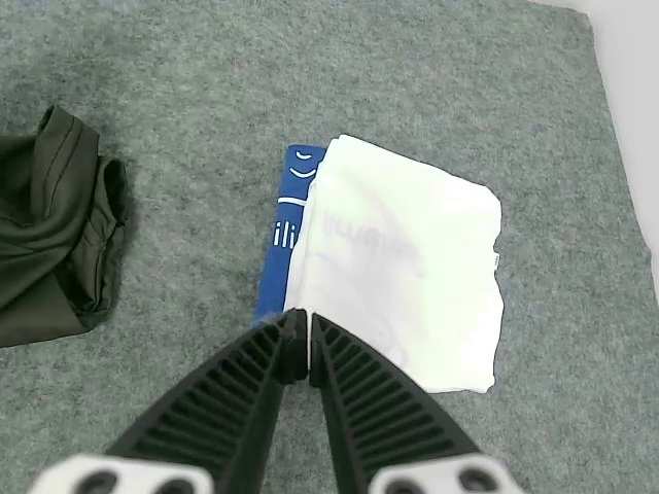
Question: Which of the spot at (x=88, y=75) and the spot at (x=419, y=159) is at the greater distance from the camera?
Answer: The spot at (x=419, y=159).

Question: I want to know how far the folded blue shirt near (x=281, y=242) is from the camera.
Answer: Roughly 13.0 inches.

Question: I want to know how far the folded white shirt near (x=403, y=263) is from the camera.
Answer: Roughly 12.5 inches.

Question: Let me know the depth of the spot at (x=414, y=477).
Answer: Roughly 2.9 inches.

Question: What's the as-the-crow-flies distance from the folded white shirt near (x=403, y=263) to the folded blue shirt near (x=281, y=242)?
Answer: Roughly 3.4 inches.

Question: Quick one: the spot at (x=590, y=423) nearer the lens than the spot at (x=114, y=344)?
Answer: No.

